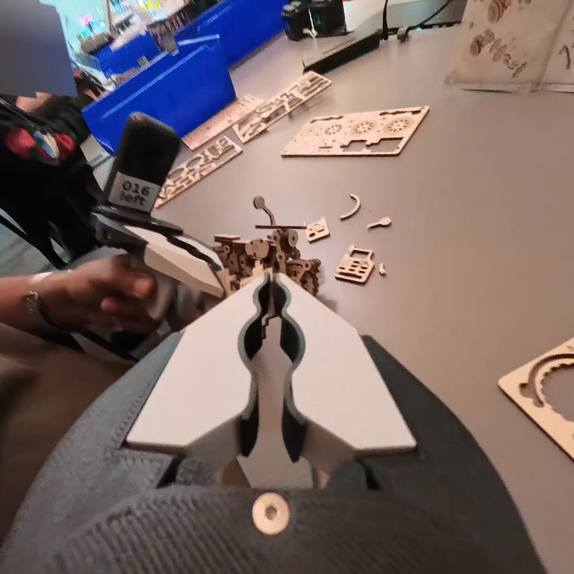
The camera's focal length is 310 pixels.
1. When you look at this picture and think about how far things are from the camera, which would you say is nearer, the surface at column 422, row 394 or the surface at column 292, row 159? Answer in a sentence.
Looking at the surface at column 422, row 394 and the surface at column 292, row 159, what sits nearer the lens is the surface at column 422, row 394.
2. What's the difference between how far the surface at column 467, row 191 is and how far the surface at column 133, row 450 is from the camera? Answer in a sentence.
From the camera, the surface at column 467, row 191 is more distant than the surface at column 133, row 450 by 21.5 centimetres.
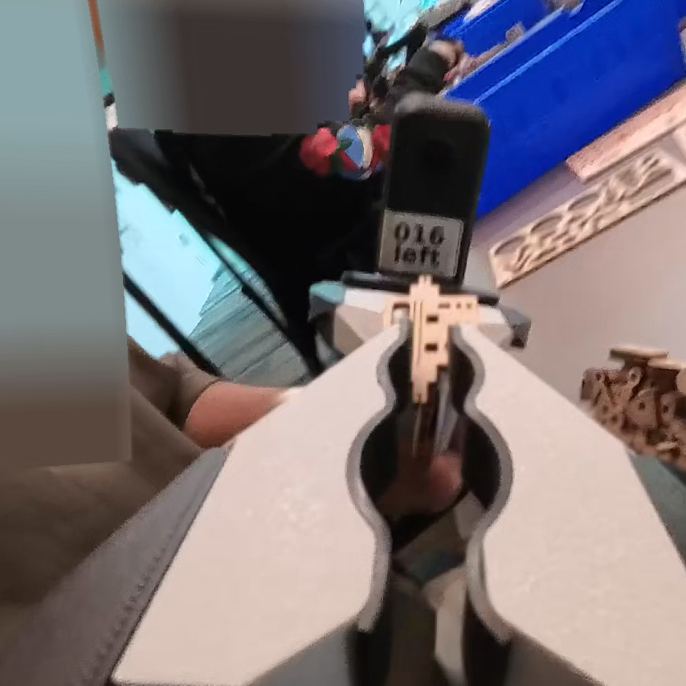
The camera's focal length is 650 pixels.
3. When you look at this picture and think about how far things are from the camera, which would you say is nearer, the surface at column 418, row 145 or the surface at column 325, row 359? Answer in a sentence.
Looking at the surface at column 418, row 145 and the surface at column 325, row 359, what sits nearer the lens is the surface at column 418, row 145.
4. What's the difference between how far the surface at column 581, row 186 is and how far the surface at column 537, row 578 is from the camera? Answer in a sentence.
From the camera, the surface at column 581, row 186 is more distant than the surface at column 537, row 578 by 51.2 centimetres.
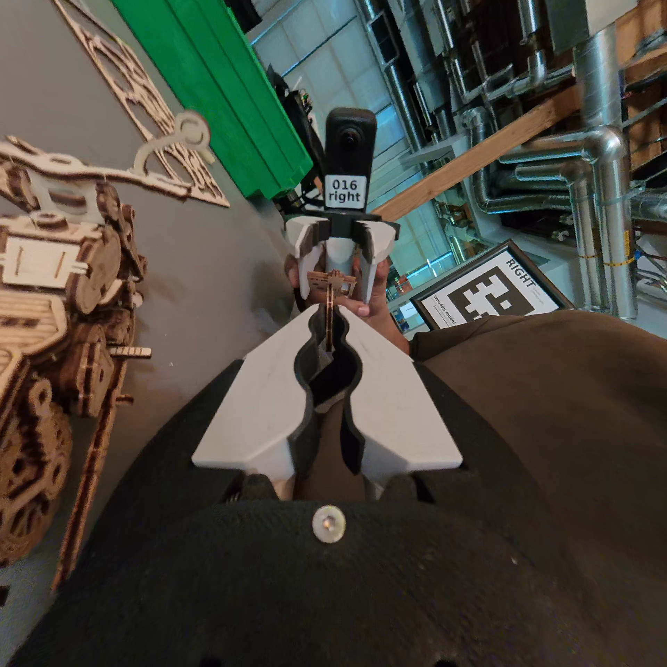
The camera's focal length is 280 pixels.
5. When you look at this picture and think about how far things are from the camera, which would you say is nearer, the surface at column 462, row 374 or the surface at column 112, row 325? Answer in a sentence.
Looking at the surface at column 462, row 374 and the surface at column 112, row 325, what sits nearer the lens is the surface at column 112, row 325.
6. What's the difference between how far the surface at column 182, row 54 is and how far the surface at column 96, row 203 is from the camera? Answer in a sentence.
From the camera, the surface at column 182, row 54 is more distant than the surface at column 96, row 203 by 23.4 centimetres.
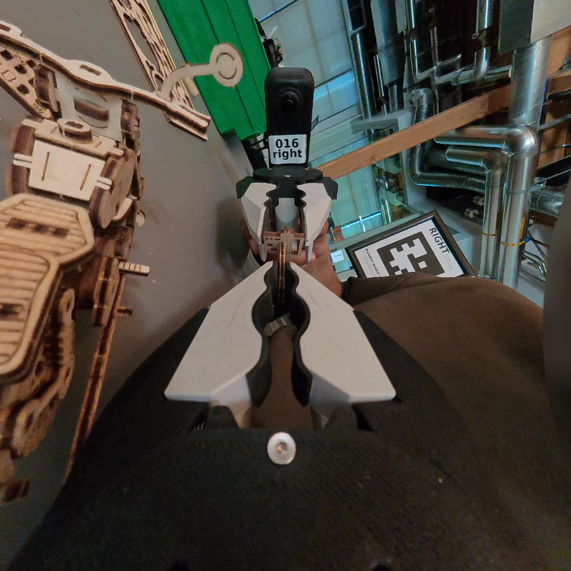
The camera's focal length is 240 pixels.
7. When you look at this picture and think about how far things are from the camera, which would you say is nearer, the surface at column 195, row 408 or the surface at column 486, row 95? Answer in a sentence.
Looking at the surface at column 195, row 408 and the surface at column 486, row 95, what sits nearer the lens is the surface at column 195, row 408.
